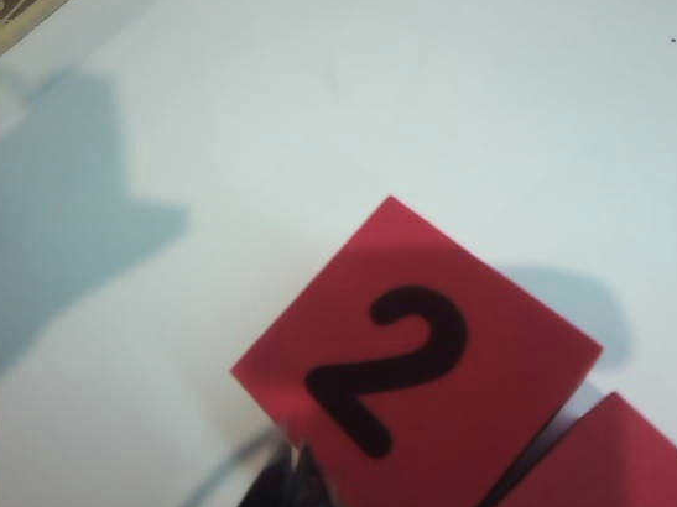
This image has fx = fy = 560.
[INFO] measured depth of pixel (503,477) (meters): 0.094
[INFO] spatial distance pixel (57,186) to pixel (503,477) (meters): 0.190
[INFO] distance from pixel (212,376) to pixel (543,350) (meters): 0.104
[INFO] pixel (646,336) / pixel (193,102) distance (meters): 0.167
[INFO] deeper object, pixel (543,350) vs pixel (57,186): pixel (57,186)
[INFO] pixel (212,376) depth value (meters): 0.168
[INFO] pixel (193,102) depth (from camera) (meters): 0.210
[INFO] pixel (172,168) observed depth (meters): 0.201
